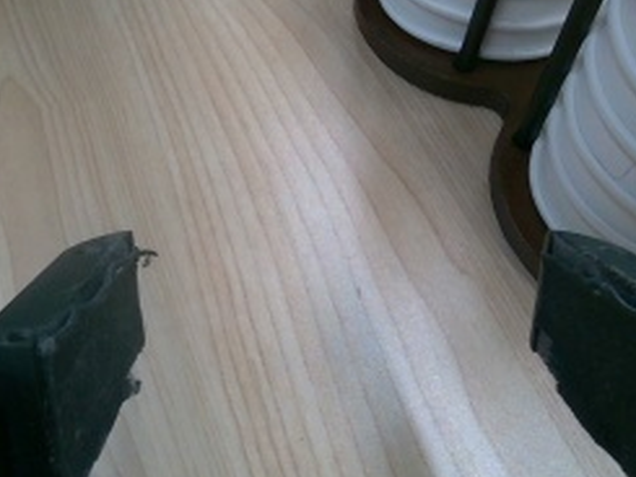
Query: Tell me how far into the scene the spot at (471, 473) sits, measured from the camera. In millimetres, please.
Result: 157 millimetres
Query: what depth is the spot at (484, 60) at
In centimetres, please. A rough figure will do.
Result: 20 centimetres
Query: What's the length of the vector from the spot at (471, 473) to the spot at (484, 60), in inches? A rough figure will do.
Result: 5 inches
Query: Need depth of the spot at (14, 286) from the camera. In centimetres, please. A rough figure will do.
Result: 18 centimetres
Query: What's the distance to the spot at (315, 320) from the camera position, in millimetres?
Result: 176 millimetres
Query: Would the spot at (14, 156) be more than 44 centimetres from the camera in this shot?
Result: no
